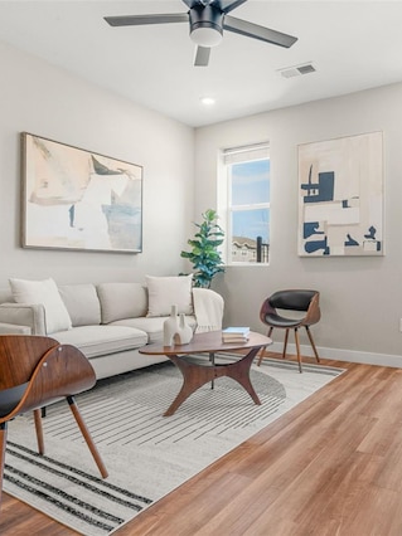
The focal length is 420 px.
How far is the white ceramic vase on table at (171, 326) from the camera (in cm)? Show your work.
Edges: (171, 306), (170, 347)
Actual size: about 28.5 cm
Apparent size = sqrt((171 - 170)^2 + (347 - 306)^2) = 41 px
Depth = focal length * actual size / apparent size = 420 * 28.5 / 41 = 292.0 cm
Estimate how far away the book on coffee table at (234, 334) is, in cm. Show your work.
Edges: (221, 335), (249, 334)
Actual size: about 20.4 cm
Apparent size = sqrt((249 - 221)^2 + (335 - 334)^2) = 28 px
Depth = focal length * actual size / apparent size = 420 * 20.4 / 28 = 306.0 cm
